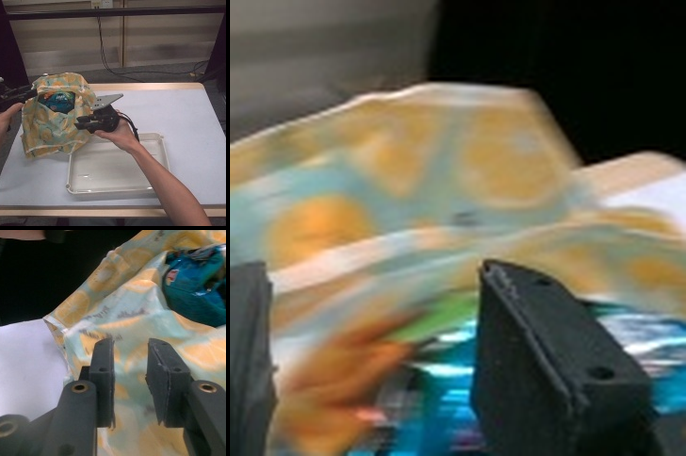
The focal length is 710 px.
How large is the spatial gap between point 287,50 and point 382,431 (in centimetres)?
165.8

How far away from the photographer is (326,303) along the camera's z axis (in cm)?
17.8

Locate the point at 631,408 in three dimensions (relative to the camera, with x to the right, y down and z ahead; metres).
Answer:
(0.017, 0.018, 0.074)

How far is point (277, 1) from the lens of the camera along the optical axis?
1604 millimetres

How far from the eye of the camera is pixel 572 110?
1.614 meters

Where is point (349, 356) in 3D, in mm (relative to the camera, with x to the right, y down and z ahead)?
(-27, 31, 172)

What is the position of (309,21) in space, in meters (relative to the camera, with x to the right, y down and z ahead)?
(-0.356, -0.498, 1.710)

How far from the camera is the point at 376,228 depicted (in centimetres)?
20.4

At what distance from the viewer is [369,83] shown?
1.999m

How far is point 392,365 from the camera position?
172 mm

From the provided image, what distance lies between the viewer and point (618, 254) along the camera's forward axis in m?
0.220

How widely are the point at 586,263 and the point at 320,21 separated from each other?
5.399 ft

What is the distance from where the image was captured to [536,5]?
1.508 m

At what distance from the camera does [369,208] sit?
20.5cm
